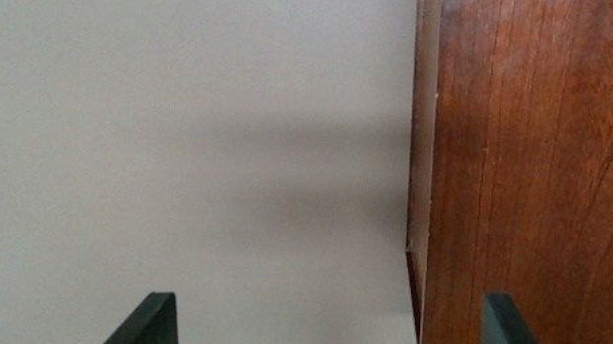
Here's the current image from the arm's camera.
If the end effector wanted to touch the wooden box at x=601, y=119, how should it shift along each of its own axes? Right: 17.8 cm; up: 3.7 cm; forward: 20.4 cm.
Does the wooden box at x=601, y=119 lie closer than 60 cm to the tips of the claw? Yes.
